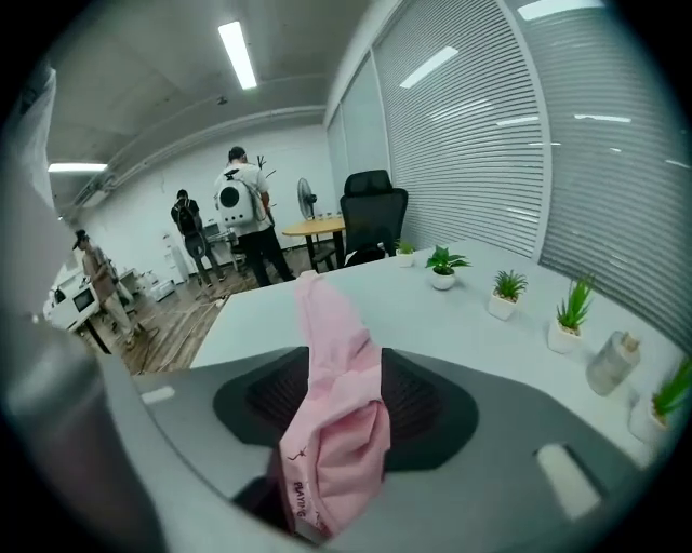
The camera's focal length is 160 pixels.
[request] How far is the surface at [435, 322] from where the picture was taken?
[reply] ~0.28 meters
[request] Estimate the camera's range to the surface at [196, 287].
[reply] ~2.48 meters
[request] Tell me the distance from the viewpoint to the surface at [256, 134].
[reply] ~2.46 meters
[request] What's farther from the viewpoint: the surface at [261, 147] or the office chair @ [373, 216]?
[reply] the surface at [261, 147]
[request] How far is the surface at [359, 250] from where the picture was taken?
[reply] ~1.24 meters
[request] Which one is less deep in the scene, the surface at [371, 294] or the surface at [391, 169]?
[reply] the surface at [371, 294]
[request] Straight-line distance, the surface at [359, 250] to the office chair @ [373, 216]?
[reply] ~0.27 meters
